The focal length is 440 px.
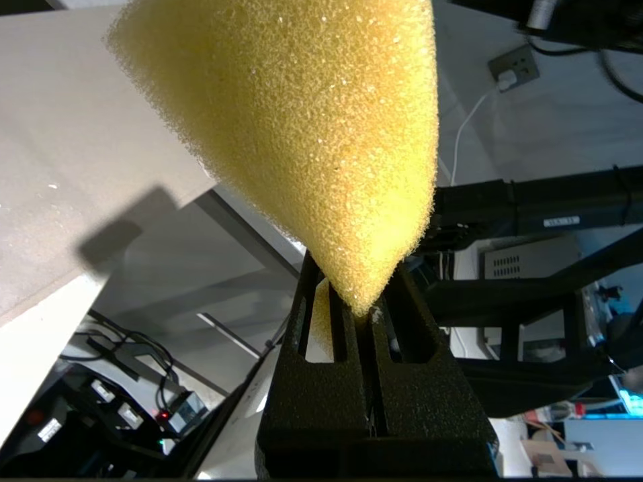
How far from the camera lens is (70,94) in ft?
1.549

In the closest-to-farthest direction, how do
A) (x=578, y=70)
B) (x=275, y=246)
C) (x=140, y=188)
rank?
(x=140, y=188)
(x=275, y=246)
(x=578, y=70)

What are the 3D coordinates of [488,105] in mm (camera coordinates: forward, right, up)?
(1071, 404, 331)

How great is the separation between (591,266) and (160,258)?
76.8 centimetres

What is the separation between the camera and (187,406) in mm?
1089

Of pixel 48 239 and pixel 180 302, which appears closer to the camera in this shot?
pixel 48 239

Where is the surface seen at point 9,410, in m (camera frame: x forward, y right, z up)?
(0.353, -0.260, -0.142)

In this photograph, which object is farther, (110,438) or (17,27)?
(110,438)

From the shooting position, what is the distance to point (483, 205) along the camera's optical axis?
614 millimetres

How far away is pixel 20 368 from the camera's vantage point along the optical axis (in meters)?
0.367

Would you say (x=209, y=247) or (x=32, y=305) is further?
(x=209, y=247)

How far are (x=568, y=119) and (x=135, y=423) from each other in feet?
4.248

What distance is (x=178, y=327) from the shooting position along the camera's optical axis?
3.616ft

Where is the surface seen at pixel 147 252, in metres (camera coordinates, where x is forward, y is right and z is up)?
(0.857, -0.347, -0.024)

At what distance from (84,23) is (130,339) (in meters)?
0.816

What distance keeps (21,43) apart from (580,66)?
3.377ft

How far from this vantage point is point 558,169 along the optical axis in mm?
1160

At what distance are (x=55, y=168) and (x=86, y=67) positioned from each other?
0.140m

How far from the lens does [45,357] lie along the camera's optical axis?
1.261ft

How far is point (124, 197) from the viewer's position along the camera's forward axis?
49.4 cm

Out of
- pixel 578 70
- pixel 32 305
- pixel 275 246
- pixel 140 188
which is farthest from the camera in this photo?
pixel 578 70

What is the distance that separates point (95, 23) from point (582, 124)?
1044 mm

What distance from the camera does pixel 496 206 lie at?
0.607 meters
